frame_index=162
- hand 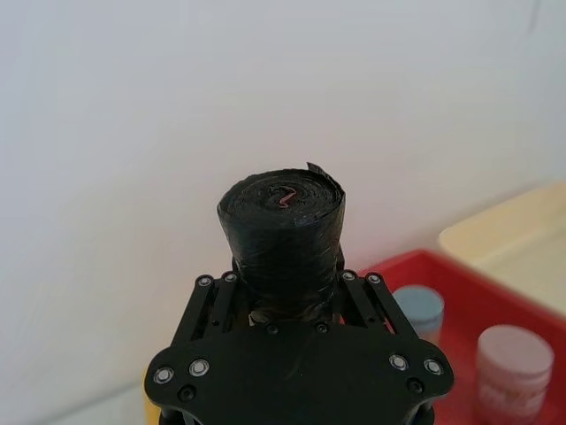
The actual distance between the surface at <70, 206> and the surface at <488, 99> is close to 55.0 cm.
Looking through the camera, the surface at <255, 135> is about 38.0 cm away.
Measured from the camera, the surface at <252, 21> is 34.0 cm away.
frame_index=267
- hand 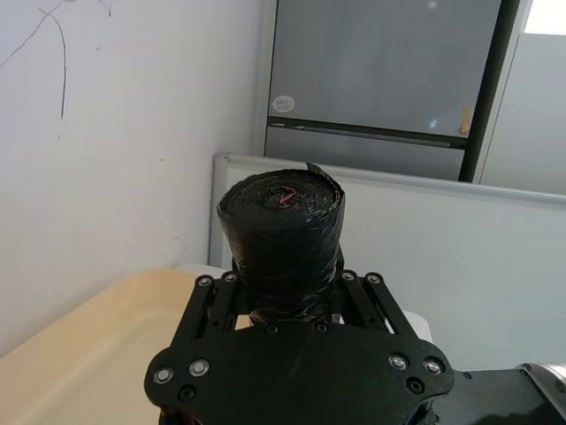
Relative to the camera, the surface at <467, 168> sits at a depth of 110.2 cm.
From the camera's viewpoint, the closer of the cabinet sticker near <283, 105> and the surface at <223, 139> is the surface at <223, 139>.
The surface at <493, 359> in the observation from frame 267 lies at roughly 87.3 cm from the camera.
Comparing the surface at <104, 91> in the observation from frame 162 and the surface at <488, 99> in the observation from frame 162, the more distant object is the surface at <488, 99> in the observation from frame 162.
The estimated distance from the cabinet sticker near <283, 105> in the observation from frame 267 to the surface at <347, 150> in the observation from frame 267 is 26.1 cm.
